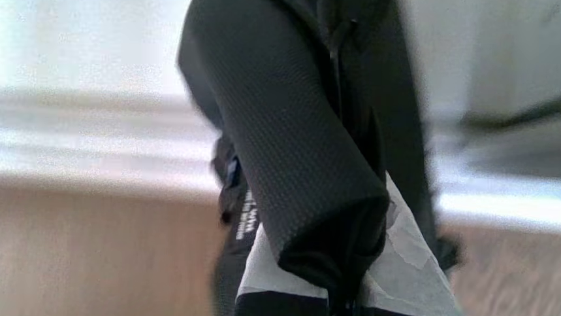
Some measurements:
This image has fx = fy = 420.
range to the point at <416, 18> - 45.6 cm
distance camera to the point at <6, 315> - 63.0 cm
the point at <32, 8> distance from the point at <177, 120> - 23.9 cm
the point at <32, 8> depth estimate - 53.9 cm
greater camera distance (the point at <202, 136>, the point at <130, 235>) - The point at <130, 235>
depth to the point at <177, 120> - 50.7 cm
